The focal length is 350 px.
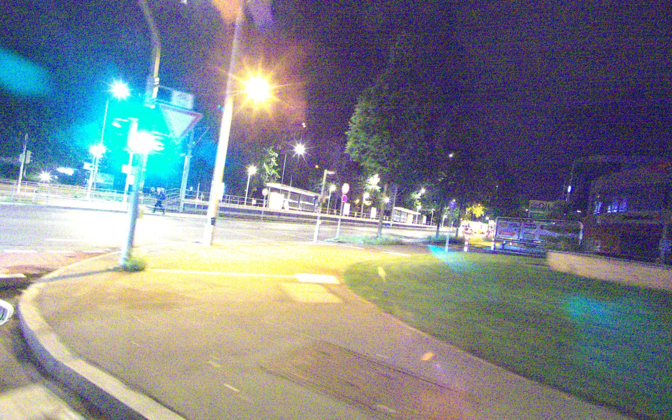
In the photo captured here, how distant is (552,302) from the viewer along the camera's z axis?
5.38m

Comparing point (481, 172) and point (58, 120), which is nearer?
point (481, 172)

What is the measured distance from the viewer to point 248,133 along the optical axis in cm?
5221

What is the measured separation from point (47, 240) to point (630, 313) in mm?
12813

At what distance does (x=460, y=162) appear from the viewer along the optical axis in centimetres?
3214

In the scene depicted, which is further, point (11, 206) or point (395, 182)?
point (395, 182)

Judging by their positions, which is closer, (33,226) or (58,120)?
(33,226)

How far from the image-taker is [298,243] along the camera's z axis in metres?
16.8

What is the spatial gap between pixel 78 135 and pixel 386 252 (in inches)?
1680

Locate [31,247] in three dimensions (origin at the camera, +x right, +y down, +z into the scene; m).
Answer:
(-7.30, 0.65, 8.23)

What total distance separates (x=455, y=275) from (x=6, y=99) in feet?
166

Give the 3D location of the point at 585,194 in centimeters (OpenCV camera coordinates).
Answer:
(3982, -388, 5546)

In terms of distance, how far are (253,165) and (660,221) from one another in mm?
53346

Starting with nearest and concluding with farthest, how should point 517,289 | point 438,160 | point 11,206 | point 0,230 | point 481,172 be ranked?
point 517,289
point 0,230
point 11,206
point 438,160
point 481,172

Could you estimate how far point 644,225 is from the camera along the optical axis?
4973cm

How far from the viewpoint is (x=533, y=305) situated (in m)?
5.36

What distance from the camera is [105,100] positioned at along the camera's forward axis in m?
42.3

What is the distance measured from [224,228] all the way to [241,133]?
126 ft

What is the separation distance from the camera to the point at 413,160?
21666 mm

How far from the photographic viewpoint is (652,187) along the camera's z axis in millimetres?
41846

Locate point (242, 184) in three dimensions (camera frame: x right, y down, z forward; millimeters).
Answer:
(-15777, -5514, 57289)

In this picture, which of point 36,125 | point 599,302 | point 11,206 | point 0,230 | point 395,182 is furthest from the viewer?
point 36,125

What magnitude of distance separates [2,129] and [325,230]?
3728 centimetres
